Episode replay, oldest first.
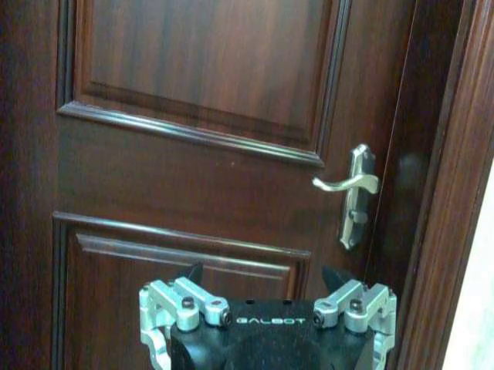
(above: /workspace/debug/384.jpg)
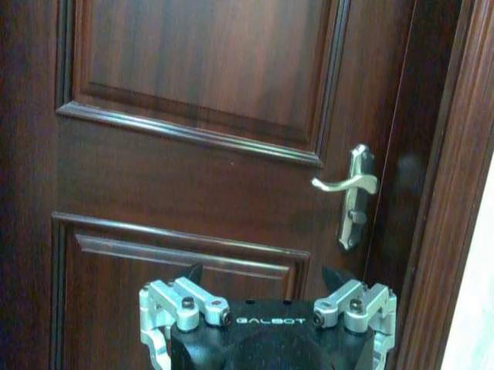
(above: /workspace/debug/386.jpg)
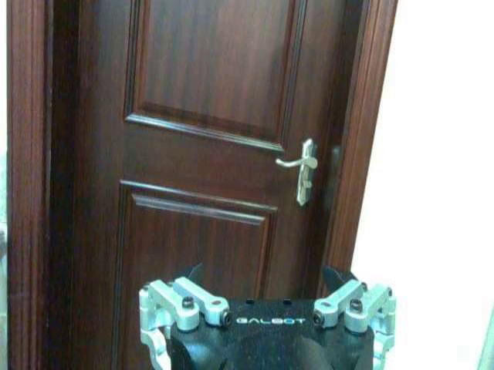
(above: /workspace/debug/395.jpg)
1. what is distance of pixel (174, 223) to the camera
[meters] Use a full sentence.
From the look of it, pixel (174, 223) is 0.766 m from the camera.
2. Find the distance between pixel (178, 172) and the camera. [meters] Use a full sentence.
The distance from the camera to pixel (178, 172) comes out to 0.747 m.
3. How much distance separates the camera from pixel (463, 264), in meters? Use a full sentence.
The z-distance from the camera to pixel (463, 264) is 0.787 m.
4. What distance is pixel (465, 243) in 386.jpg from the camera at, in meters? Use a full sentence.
Pixel (465, 243) in 386.jpg lies at roughly 0.383 m from the camera.
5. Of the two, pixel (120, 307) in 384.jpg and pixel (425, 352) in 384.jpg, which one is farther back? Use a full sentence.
Out of pixel (120, 307) in 384.jpg and pixel (425, 352) in 384.jpg, the one further from the camera is pixel (120, 307) in 384.jpg.
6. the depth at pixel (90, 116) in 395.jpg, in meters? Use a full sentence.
From the lens, pixel (90, 116) in 395.jpg is about 0.696 m away.
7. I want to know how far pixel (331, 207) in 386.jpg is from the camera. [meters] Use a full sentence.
The camera depth at pixel (331, 207) in 386.jpg is 0.496 m.
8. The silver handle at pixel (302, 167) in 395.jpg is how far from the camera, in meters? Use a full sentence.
The camera is separated from the silver handle at pixel (302, 167) in 395.jpg by 0.765 m.
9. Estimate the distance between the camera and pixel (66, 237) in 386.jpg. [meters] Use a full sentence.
Pixel (66, 237) in 386.jpg appears at a camera distance of 0.452 m.
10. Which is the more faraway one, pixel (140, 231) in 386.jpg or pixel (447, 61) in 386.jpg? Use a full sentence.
As for pixel (140, 231) in 386.jpg and pixel (447, 61) in 386.jpg, the farther away is pixel (140, 231) in 386.jpg.
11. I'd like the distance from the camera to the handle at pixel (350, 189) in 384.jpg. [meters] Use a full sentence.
Looking through the camera, the handle at pixel (350, 189) in 384.jpg is about 0.475 m away.
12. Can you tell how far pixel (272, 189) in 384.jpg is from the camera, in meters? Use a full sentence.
The image puts pixel (272, 189) in 384.jpg at a depth of 0.480 m.
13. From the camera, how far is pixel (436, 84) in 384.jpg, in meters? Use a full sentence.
The estimated depth of pixel (436, 84) in 384.jpg from the camera is 0.400 m.
